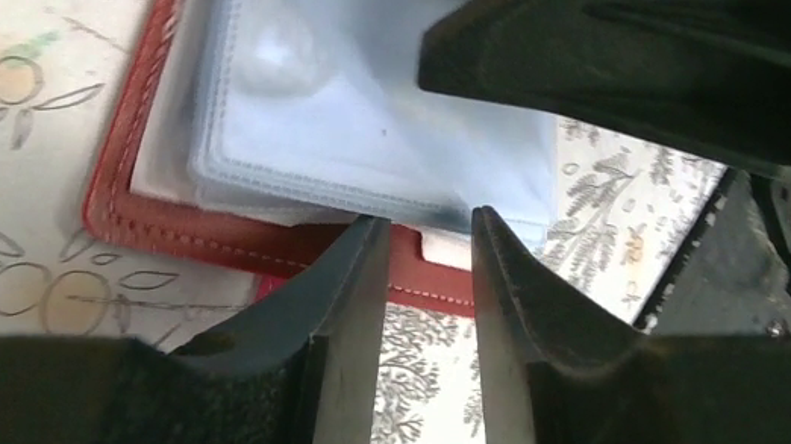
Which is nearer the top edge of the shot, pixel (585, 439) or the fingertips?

The fingertips.

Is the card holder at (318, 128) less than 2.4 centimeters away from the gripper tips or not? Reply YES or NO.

NO.

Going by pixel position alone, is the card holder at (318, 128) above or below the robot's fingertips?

Above.

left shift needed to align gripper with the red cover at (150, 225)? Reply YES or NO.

YES.

